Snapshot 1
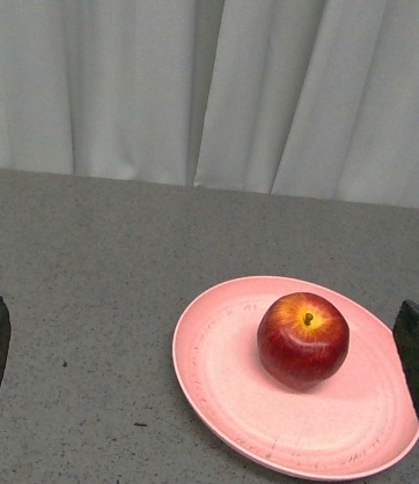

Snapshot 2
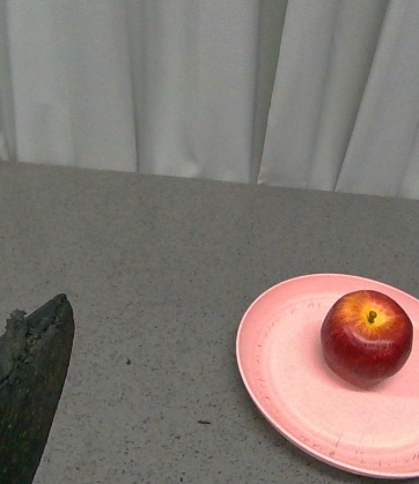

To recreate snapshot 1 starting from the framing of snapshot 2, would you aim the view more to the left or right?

Right.

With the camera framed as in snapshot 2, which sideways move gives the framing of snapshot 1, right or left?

Right.

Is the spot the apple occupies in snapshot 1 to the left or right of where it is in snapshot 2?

Left.

